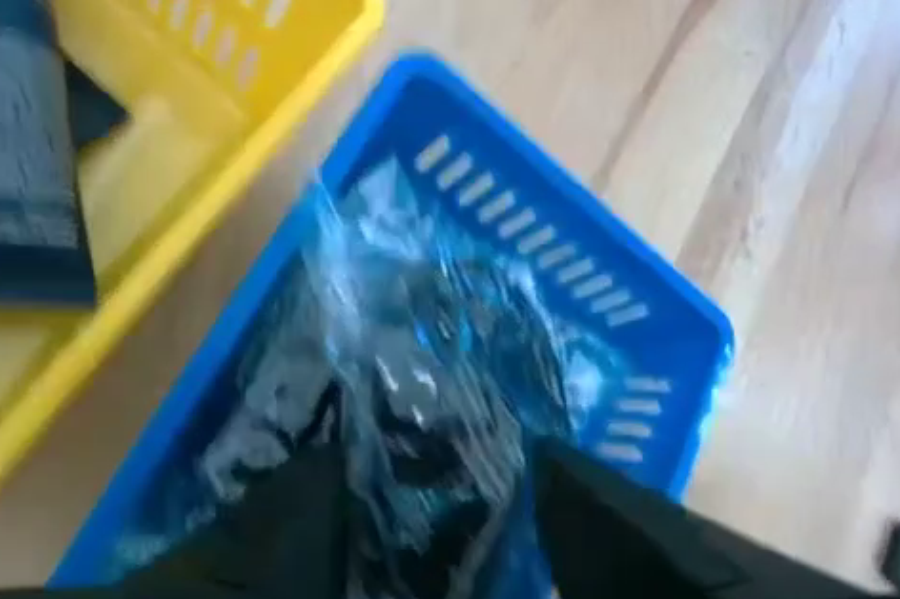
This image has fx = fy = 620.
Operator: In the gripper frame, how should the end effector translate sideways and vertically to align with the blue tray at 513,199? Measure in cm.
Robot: 2.4 cm to the right and 3.9 cm up
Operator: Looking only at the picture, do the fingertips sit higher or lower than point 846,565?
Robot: higher
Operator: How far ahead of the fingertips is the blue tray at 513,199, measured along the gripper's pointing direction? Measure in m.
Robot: 0.057 m
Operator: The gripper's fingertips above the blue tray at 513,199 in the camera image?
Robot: no
